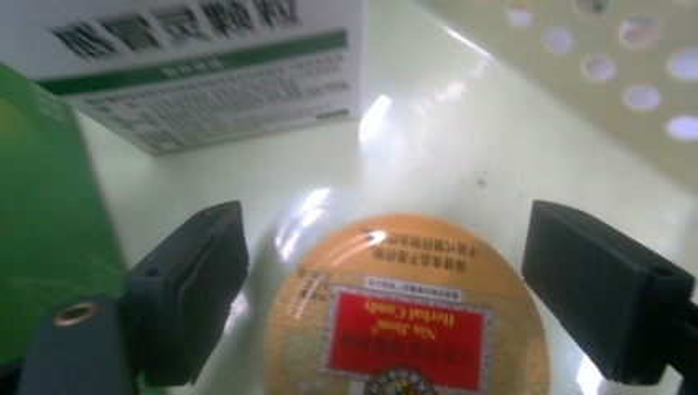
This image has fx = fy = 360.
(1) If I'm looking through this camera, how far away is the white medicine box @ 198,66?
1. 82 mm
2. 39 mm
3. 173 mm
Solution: 1.
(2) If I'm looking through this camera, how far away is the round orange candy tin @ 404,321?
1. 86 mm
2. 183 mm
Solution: 1.
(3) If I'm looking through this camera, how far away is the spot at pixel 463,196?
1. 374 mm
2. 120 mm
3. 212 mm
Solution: 2.
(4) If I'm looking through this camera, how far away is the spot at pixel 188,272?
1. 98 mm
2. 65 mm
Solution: 2.
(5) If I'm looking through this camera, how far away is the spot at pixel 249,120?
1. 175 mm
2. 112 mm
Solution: 2.
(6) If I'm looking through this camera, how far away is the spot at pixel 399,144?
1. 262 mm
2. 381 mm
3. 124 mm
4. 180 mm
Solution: 3.
